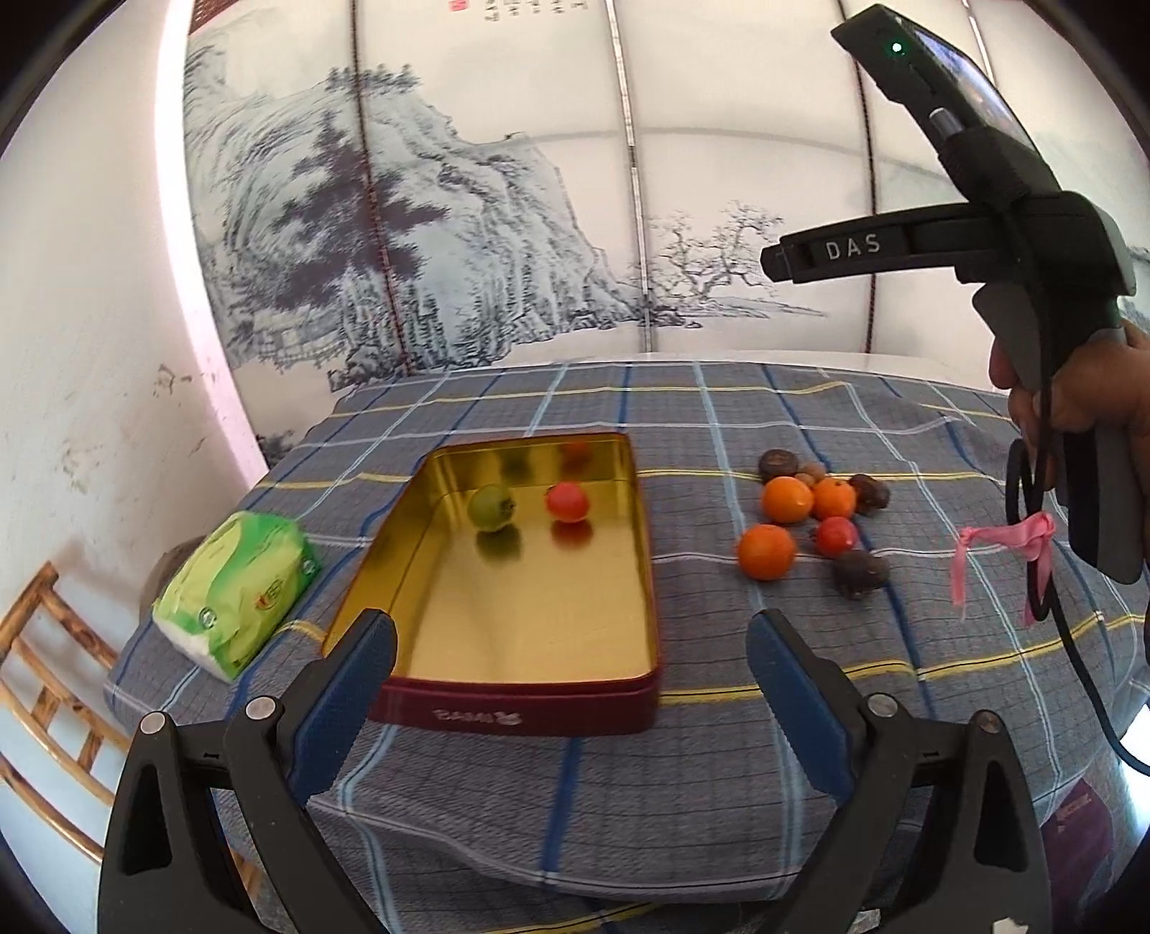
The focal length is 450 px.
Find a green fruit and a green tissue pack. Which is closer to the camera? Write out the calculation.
Green fruit: pixel (491, 507), depth ≈ 33.1 cm
Green tissue pack: pixel (238, 593), depth ≈ 24.0 cm
Comparison: 24.0 < 33.1
Answer: green tissue pack
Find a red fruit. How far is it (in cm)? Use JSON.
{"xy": [566, 501], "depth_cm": 33.7}
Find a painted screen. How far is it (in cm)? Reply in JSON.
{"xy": [576, 216], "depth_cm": 70.7}
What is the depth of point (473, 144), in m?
0.613
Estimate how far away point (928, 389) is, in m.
0.529
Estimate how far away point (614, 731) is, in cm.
19.5
